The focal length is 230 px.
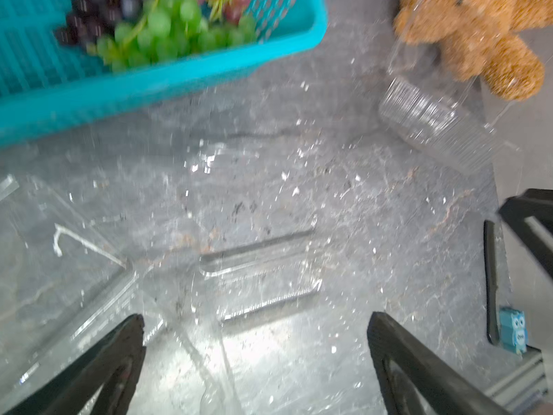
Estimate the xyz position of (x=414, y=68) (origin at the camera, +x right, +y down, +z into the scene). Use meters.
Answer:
(0.248, -0.236, 0.433)

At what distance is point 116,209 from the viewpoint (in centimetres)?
21.6

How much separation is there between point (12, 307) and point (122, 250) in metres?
0.089

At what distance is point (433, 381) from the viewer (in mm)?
68

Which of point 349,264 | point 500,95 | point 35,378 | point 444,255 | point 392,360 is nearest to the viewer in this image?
point 392,360

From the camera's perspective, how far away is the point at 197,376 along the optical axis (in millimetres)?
242

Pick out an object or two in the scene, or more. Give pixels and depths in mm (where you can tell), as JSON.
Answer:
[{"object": "teddy bear", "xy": [473, 38], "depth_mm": 411}, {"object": "teal basket", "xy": [141, 93]}, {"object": "grapes", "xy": [159, 32], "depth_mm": 191}]

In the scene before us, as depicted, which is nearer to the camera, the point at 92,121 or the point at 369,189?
the point at 92,121

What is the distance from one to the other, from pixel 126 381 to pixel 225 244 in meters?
0.182

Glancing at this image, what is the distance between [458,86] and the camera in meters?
0.492

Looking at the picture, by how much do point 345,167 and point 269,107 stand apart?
0.138 m

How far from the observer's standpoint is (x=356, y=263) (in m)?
0.346

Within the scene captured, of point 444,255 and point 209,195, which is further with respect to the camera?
point 444,255

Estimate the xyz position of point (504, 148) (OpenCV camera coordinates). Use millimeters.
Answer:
(518, -127, 572)

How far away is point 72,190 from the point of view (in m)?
0.200

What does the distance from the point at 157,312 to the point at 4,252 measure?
13.5 centimetres

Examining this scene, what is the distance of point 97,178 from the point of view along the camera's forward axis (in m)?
0.209

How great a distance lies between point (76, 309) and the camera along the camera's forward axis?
0.651ft
